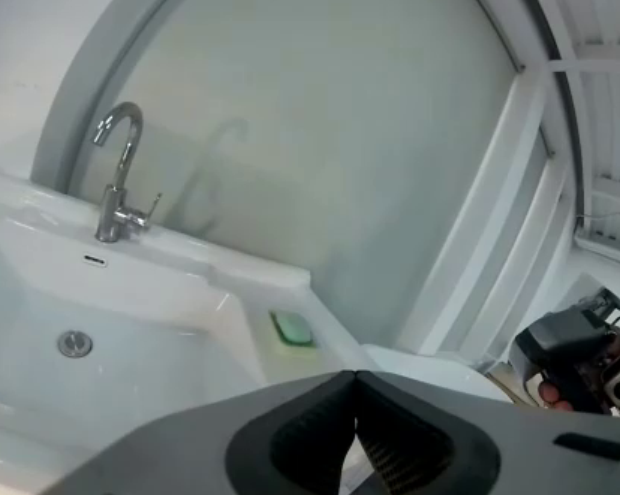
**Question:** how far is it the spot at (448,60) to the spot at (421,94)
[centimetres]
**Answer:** approximately 28.8 centimetres

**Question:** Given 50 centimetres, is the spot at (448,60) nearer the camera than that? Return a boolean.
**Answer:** false

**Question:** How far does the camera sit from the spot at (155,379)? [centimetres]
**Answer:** approximately 32.5 centimetres

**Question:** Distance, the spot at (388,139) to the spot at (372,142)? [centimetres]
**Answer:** approximately 7.9 centimetres

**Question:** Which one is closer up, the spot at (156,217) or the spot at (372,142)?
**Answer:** the spot at (156,217)

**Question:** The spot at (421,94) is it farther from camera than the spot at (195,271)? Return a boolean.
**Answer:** true

